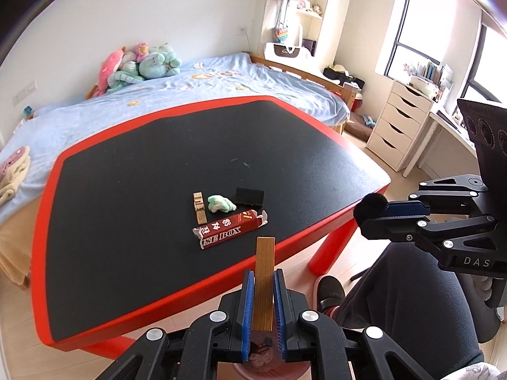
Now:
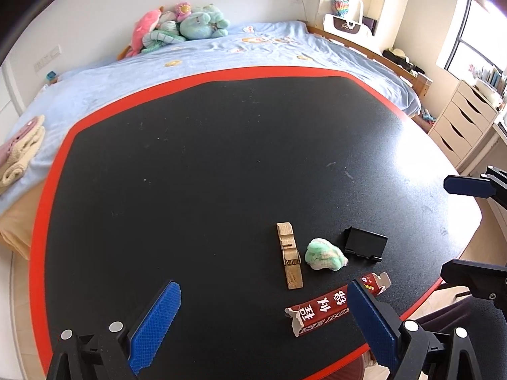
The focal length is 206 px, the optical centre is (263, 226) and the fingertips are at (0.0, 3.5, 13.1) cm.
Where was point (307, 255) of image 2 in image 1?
[208, 205]
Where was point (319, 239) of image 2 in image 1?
[215, 195]
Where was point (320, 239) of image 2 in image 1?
[215, 195]
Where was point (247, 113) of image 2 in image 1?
[184, 137]
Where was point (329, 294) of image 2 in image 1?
[219, 220]
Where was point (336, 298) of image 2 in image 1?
[224, 222]
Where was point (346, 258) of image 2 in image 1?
[235, 205]
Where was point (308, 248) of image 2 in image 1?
[208, 200]
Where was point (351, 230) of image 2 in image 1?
[237, 189]
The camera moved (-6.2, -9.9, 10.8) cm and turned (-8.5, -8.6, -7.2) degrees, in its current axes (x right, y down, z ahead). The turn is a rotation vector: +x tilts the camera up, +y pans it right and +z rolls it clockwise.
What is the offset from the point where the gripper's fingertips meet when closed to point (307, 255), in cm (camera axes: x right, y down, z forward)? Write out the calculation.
Match in image 1: (208, 205)
Lens distortion: small
Without the rotation = (208, 205) rotated by (8.5, 8.6, 7.2) degrees = (244, 170)
Disparity in y = 170 − 255 = -85 px
Pixels from centre = 170 − 226 = -56 px
Depth = (focal length × move down − pixels from centre × move ahead) ÷ disparity = (206 × (-9.9) − (-56) × 10.8) ÷ (-85) = (-2039.4 − (-604.8)) ÷ (-85) = -1434.6 ÷ (-85) = 16.9 cm
Right of the camera ≈ 3.7 cm
Down from the camera ≈ 2.5 cm
From the fingertips = (right, down, depth) − fingertips = (3.7, 2.5, 16.9) − (0.0, 3.5, 13.1) = (3.7, -1.0, 3.8) cm
Between the fingers? no
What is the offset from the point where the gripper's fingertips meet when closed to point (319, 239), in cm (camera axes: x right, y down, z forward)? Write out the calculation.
Match in image 1: (215, 195)
Lens distortion: small
Without the rotation = (215, 195) rotated by (8.5, 8.6, 7.2) degrees = (252, 160)
Disparity in y = 160 − 239 = -79 px
Pixels from centre = 160 − 226 = -66 px
Depth = (focal length × move down − pixels from centre × move ahead) ÷ disparity = (206 × (-9.9) − (-66) × 10.8) ÷ (-79) = (-2039.4 − (-712.8)) ÷ (-79) = -1326.6 ÷ (-79) = 16.8 cm
Right of the camera = (x − centre x) × depth ÷ focal length = (319 − 263) × 16.8 ÷ 206 = 4.6 cm
Down from the camera = (y − centre y) × depth ÷ focal length = (239 − 226) × 16.8 ÷ 206 = 1.1 cm
From the fingertips = (right, down, depth) − fingertips = (4.6, 1.1, 16.8) − (0.0, 3.5, 13.1) = (4.6, -2.4, 3.7) cm
Between the fingers? no
